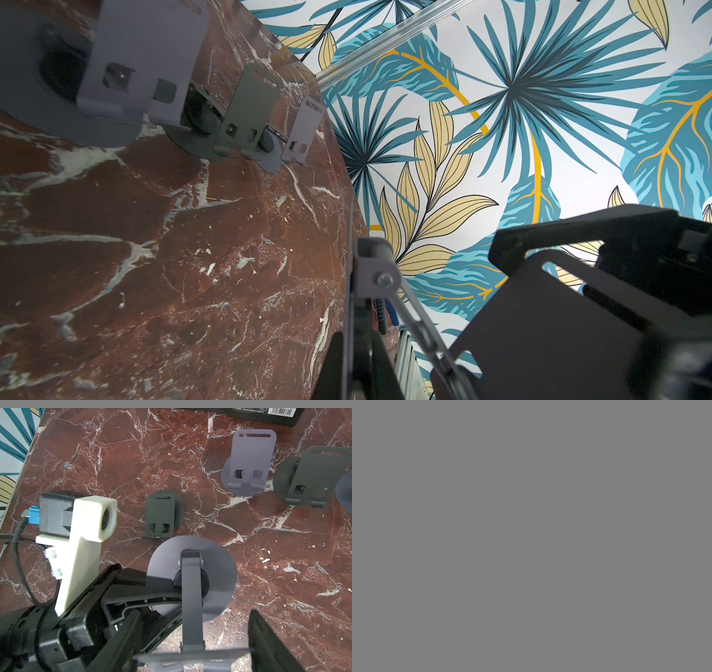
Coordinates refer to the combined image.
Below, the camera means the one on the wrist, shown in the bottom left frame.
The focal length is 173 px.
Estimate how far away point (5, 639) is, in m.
0.142
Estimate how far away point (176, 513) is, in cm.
34.0
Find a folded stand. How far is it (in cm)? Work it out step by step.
Location: (162, 513)
Edges: (144, 513), (183, 515)
Size in the image = sqrt((183 - 144)^2 + (515 - 513)^2) = 39 px
Physical size ≈ 7.5 cm
Depth = focal length * physical size / size in the image = 173 * 7.5 / 39 = 33.3 cm
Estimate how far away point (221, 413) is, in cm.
35.3
